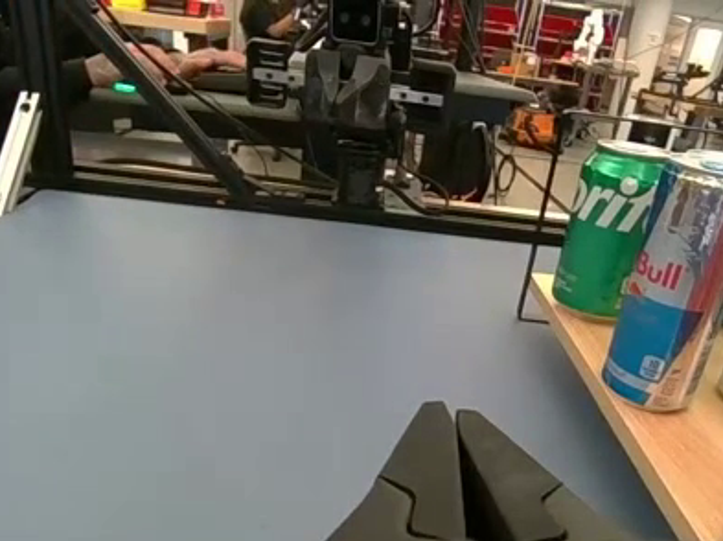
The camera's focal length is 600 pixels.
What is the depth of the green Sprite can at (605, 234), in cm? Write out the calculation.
Actual size ≈ 11.6 cm
Edge pixels: (585, 313), (630, 142)
Size in pixels = sqrt((630 - 585)^2 + (313 - 142)^2) = 177 px
Depth = focal length * actual size / size in pixels = 600 * 11.6 / 177 = 39.3 cm
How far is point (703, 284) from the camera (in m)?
0.304
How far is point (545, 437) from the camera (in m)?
0.346
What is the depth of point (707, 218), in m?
0.293
